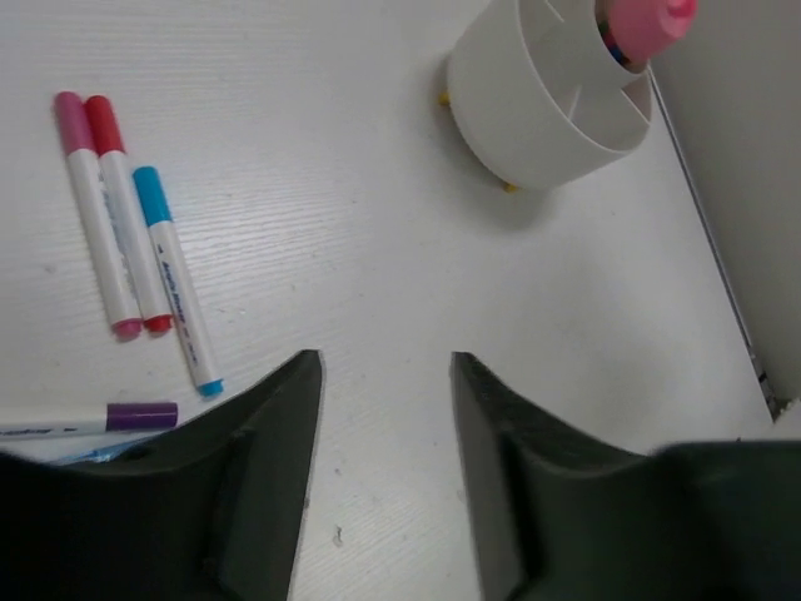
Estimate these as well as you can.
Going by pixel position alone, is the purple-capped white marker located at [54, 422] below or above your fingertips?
Below
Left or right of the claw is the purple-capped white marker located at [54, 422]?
Left
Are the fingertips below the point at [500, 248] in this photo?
Yes
